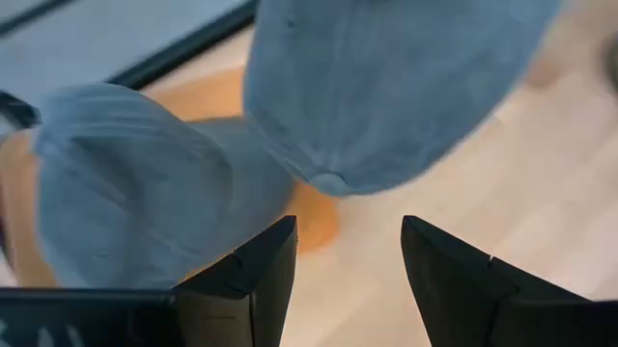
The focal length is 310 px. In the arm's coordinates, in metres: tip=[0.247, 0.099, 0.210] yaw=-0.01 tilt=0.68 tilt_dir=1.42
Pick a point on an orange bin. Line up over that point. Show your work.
Orange bin: at (314, 217)
Spot straight below the gripper: (298, 264)
Offset right in the picture ~ 0.016 m
Offset up in the picture ~ 0.049 m
Picture right, in the arm's axes = (cos(yaw), sin(yaw)) = (cos(-0.01), sin(-0.01)) = (1.000, -0.010)
Picture up, in the arm's axes = (-sin(yaw), cos(yaw)) = (0.010, 1.000)
Move = offset right * picture right + offset up * picture up = 0.016 * (1.000, -0.010) + 0.049 * (0.010, 1.000) = (0.016, 0.049) m
Goal = tip + move = (0.247, 0.099) + (0.016, 0.049) = (0.263, 0.148) m
Distance to move = sqrt(0.016**2 + 0.049**2) = 0.052 m
Lined up before the move (within 0.02 m)? 0.052 >= 0.02, so no
